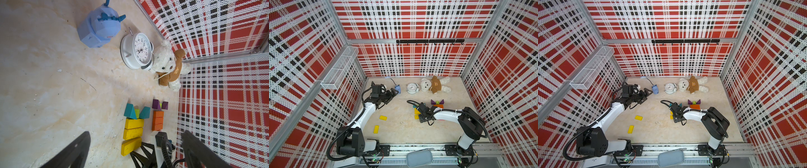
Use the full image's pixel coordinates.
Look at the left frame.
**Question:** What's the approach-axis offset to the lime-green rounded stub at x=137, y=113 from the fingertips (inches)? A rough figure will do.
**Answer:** Approx. 8 in.

